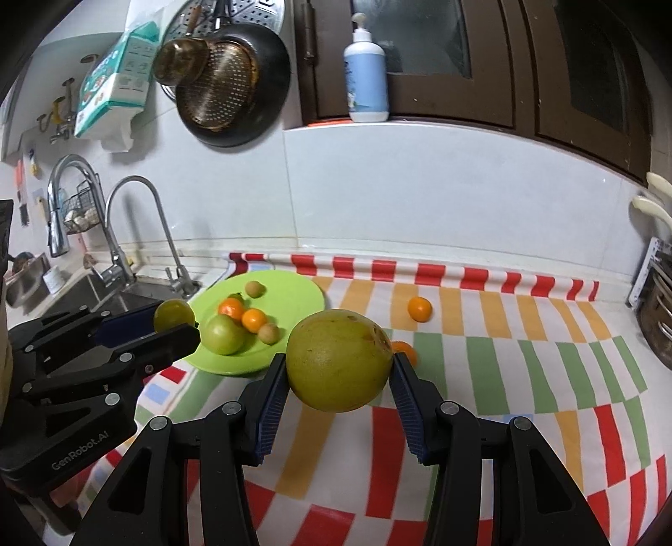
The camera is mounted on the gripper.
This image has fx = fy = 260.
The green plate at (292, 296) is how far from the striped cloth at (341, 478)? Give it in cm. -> 26.7
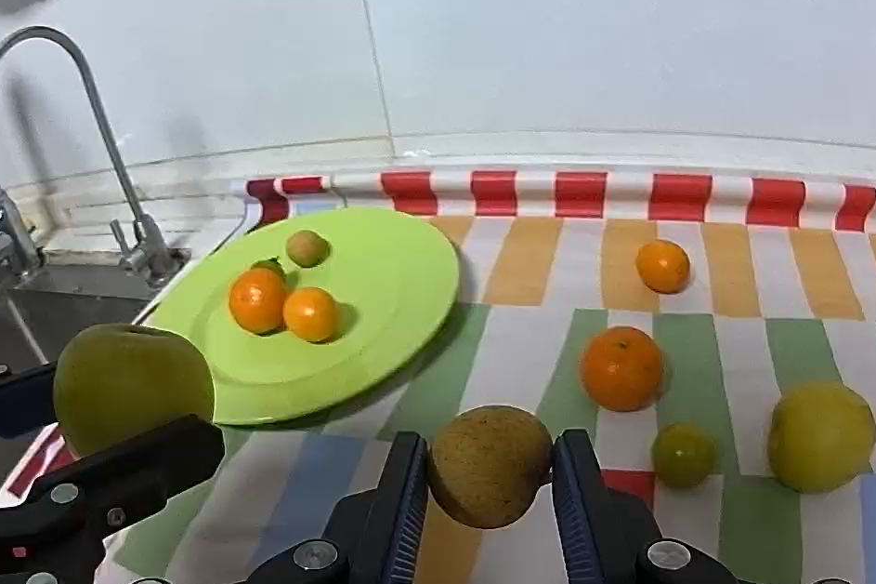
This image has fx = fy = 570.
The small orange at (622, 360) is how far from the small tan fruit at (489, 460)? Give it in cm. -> 16.5
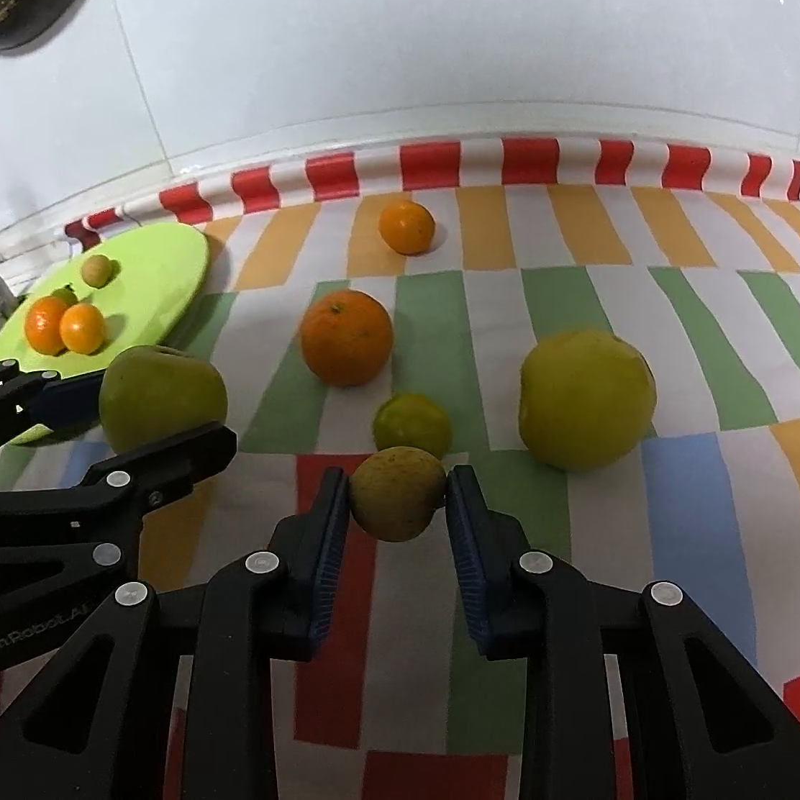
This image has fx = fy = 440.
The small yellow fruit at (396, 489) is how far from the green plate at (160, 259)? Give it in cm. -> 28.0
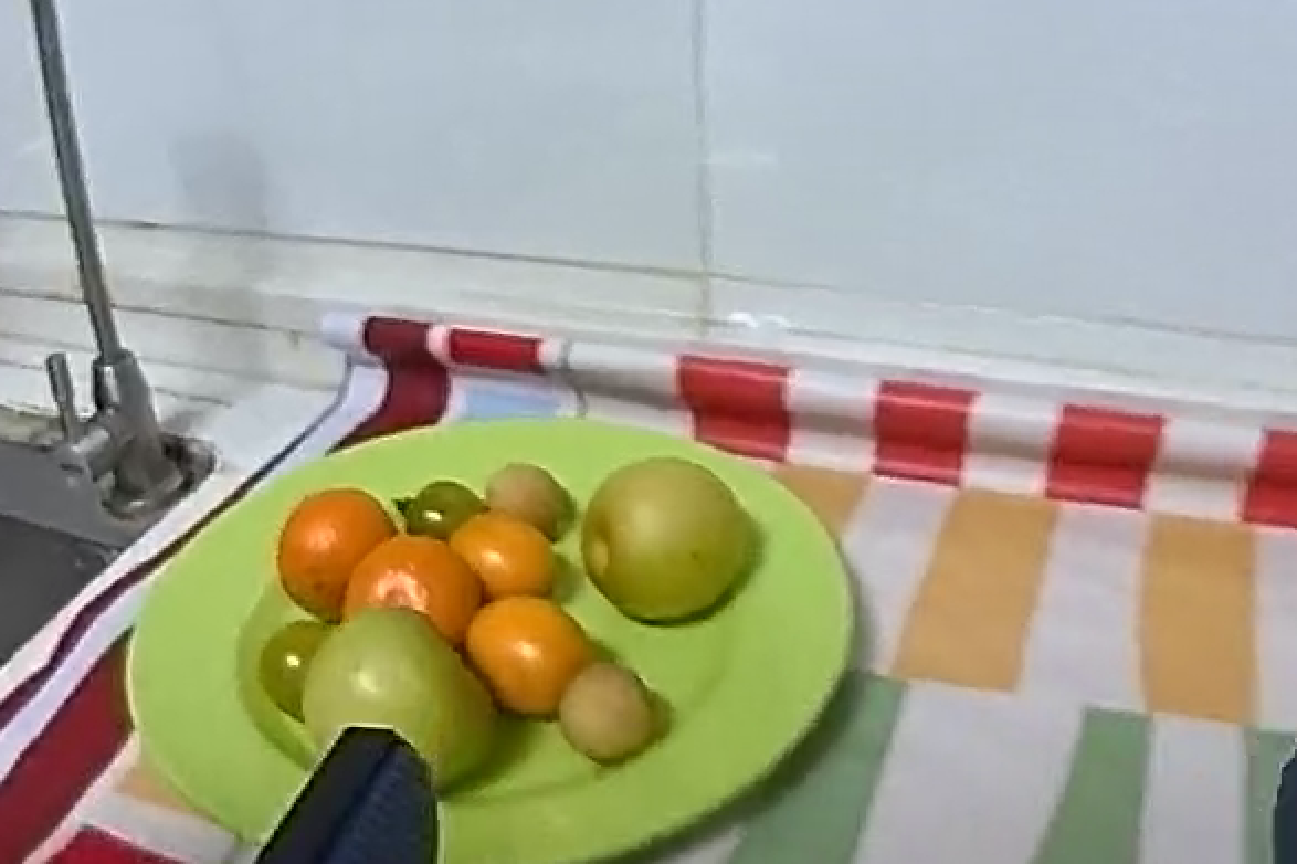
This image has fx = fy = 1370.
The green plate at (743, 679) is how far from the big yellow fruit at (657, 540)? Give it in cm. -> 4.8
